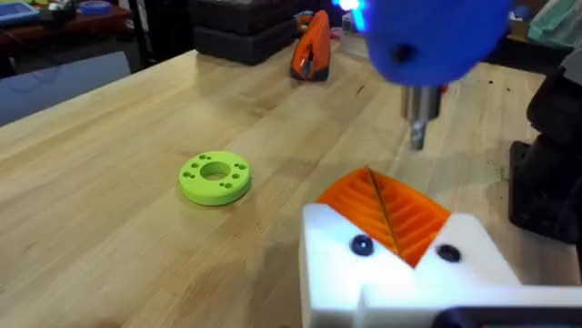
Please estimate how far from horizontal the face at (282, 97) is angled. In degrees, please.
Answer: approx. 0°
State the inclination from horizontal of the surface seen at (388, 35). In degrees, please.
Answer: approx. 69°
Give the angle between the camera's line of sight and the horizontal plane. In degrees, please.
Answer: approx. 38°
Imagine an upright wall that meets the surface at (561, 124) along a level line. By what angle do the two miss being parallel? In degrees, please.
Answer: approx. 4°
